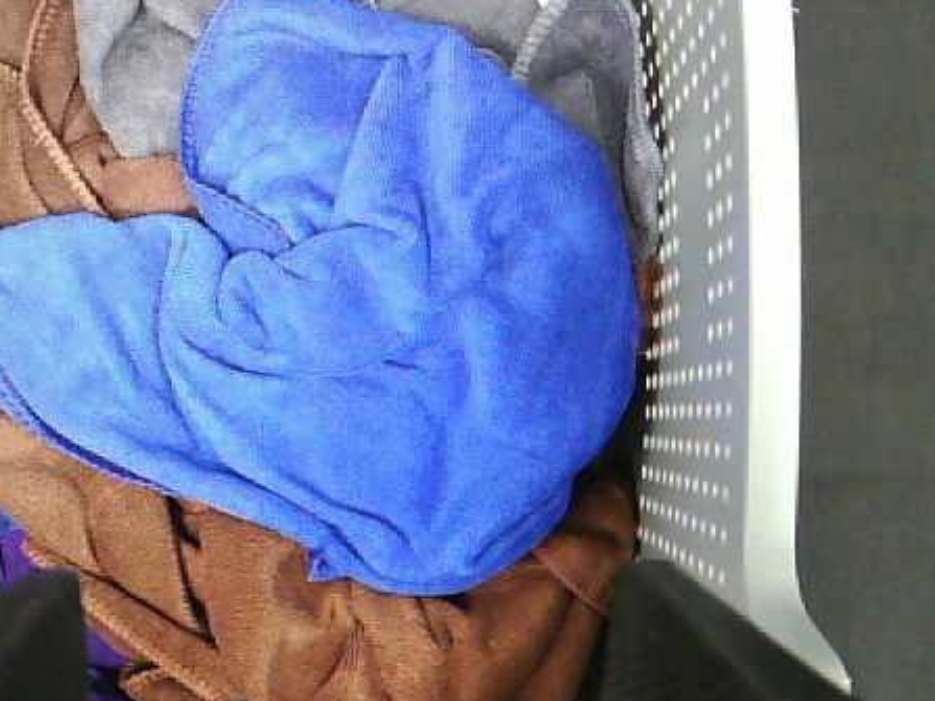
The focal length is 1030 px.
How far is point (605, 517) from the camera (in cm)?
34.9
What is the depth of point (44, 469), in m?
0.348
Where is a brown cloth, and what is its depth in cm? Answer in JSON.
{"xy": [302, 674], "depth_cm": 32.7}
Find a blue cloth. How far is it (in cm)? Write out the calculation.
Location: (377, 363)
Endpoints: (158, 486), (498, 67)
Span in the image = √((498 − 158)² + (486 − 67)²) = 540 px
Physical span ≈ 17.4 cm
Distance = focal length × physical span / span in the image = 1030 × 17.4 / 540 = 33.2 cm
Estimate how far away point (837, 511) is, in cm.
38.2
